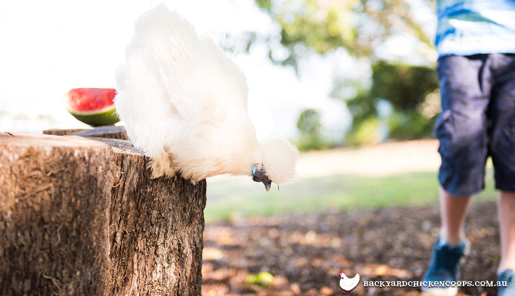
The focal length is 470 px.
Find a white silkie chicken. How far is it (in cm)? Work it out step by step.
Position in the image: (192, 106)
Opposite edges: (132, 37), (267, 190)
Span in the image = √((267 − 132)² + (190 − 37)²) = 204 px
Actual span ≈ 36.2 cm
Depth = focal length × actual span / span in the image = 470 × 36.2 / 204 = 83.4 cm
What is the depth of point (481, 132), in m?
1.122
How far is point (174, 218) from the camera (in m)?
0.897
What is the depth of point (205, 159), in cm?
82.0
